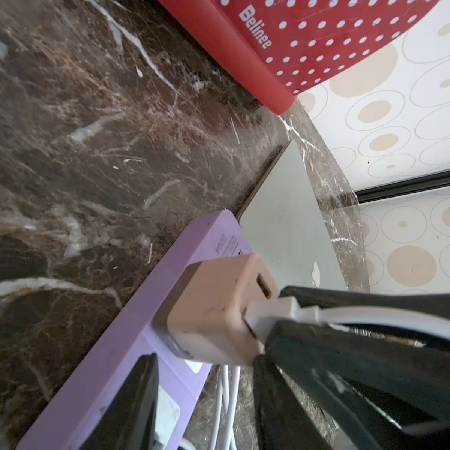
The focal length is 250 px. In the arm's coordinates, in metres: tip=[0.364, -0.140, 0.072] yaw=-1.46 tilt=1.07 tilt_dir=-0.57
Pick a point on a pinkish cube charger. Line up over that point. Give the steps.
Pinkish cube charger: at (216, 308)
Going straight down, the gripper lands at: (115, 349)
Error right in the image ≈ -0.002 m
Error up in the image ≈ 0.019 m
Image right, in the arm's axes = (cos(yaw), sin(yaw)) = (cos(-1.46), sin(-1.46)) = (0.111, -0.994)
Image up, in the arm's axes = (-sin(yaw), cos(yaw)) = (0.994, 0.111)
Move = error right × image right + error up × image up = -0.002 × (0.111, -0.994) + 0.019 × (0.994, 0.111) = (0.019, 0.004) m
New position = tip + move = (0.364, -0.140) + (0.019, 0.004) = (0.383, -0.136) m
Distance to move = √(0.019² + 0.004²) = 0.019 m
Lined up before moving (within 0.02 m)? 0.019 < 0.02, so yes
